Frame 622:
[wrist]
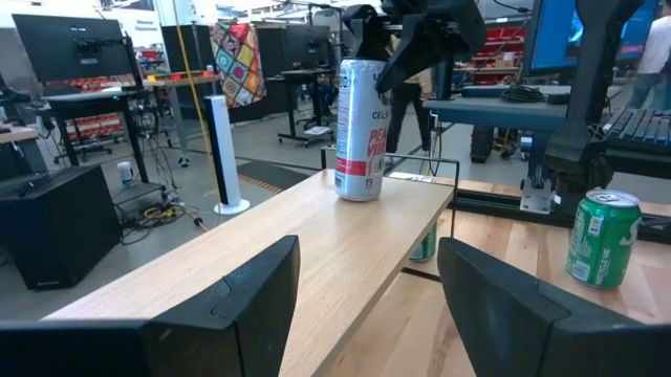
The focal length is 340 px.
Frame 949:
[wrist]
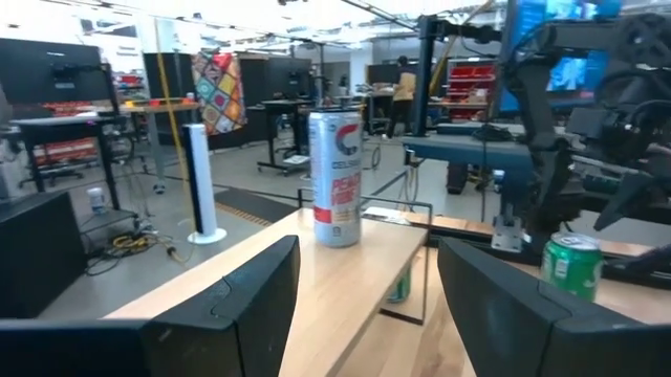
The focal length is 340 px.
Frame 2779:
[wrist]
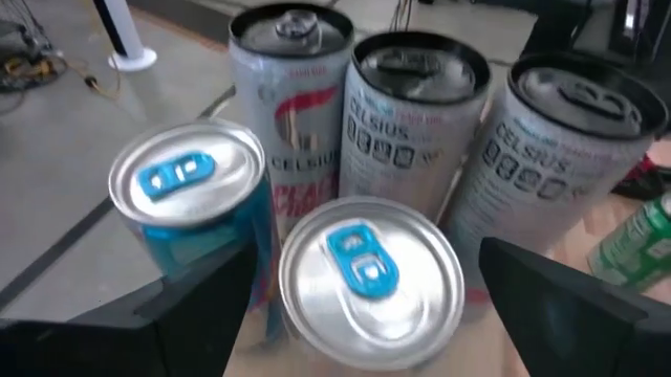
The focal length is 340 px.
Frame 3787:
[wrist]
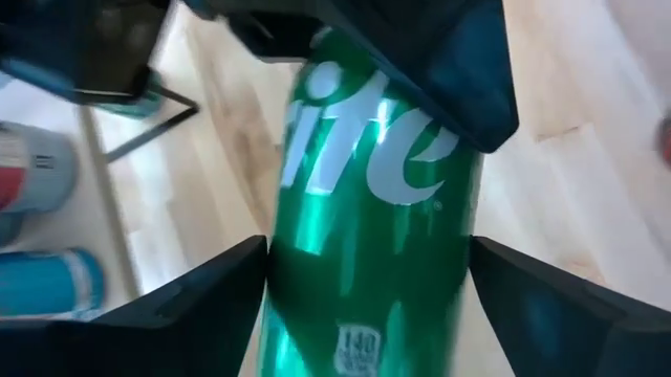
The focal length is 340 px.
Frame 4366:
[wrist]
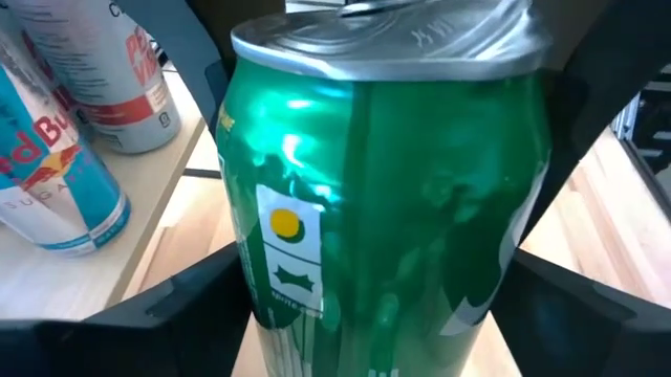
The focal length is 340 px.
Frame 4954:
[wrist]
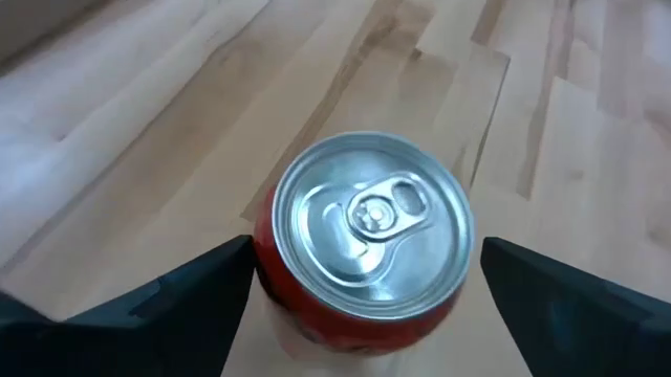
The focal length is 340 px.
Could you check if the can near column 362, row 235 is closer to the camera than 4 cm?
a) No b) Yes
a
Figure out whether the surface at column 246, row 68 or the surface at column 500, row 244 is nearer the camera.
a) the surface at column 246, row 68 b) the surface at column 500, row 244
b
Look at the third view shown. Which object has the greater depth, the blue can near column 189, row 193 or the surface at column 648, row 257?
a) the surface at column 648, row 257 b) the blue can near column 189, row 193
a
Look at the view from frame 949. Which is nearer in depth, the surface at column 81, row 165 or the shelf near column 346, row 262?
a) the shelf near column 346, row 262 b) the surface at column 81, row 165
a
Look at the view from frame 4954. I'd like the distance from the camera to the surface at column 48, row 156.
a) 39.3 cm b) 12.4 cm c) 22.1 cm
c
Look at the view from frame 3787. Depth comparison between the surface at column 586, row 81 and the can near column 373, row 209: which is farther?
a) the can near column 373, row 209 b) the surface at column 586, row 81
b
